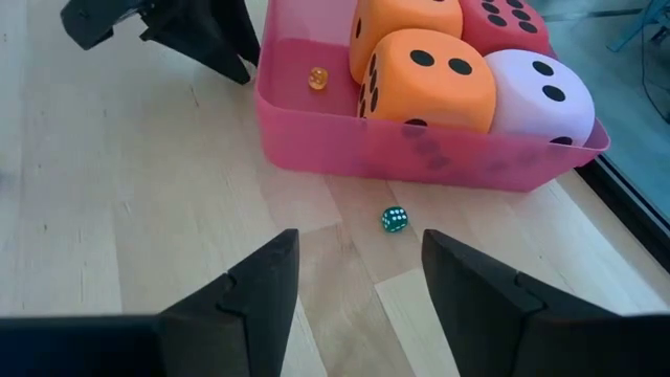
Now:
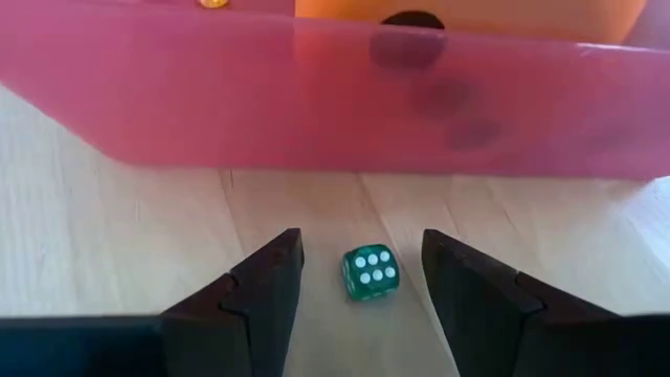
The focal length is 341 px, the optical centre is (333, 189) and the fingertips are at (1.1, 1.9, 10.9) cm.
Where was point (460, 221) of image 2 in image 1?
[434, 206]
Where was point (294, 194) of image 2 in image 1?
[358, 188]
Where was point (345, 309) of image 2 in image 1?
[383, 236]
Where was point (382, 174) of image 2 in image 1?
[397, 182]
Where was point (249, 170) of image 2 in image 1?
[337, 175]
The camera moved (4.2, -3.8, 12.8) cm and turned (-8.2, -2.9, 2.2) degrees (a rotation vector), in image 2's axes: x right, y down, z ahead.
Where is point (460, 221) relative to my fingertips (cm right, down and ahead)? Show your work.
Same point in image 1: (434, 206)
Lens distortion: small
Corrected for the turn = (434, 206) rotated by (8.2, 2.9, -2.2) degrees = (453, 153)
Parallax in y = 153 − 221 = -68 px
Pixels from centre = 153 − 189 = -36 px
Depth = (focal length × move down − pixels from centre × move ahead) / parallax = (341 × (-3.8) − (-36) × 12.8) / (-68) = (-1295.8 − (-460.8)) / (-68) = -835 / (-68) = 12.3 cm
Right of the camera = (x − centre x) × depth / focal length = (460 − 333) × 12.3 / 341 = 4.6 cm
Down from the camera = (y − centre y) × depth / focal length = (221 − 189) × 12.3 / 341 = 1.2 cm
Offset = (right, down, depth) − fingertips = (4.6, 1.2, 12.3) − (1.1, 1.9, 10.9) = (3.5, -0.7, 1.4) cm
Would the fingertips close on that exact spot? no
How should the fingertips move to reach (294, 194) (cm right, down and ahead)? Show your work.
Same point in image 1: (358, 188)
Lens distortion: small
Corrected for the turn = (358, 188) rotated by (8.2, 2.9, -2.2) degrees = (375, 137)
Parallax in x = 375 − 294 = 81 px
Pixels from centre = 375 − 333 = 42 px
Depth = (focal length × move right − pixels from centre × move ahead) / parallax = (341 × 4.2 − 42 × 12.8) / 81 = (1432.2 − 537.6) / 81 = 894.6 / 81 = 11.0 cm
Right of the camera = (x − centre x) × depth / focal length = (294 − 333) × 11.0 / 341 = -1.3 cm
Down from the camera = (y − centre y) × depth / focal length = (194 − 189) × 11.0 / 341 = 0.2 cm
Offset = (right, down, depth) − fingertips = (-1.3, 0.2, 11.0) − (1.1, 1.9, 10.9) = (-2.4, -1.7, 0.1) cm
Would the fingertips close on that exact spot? maybe
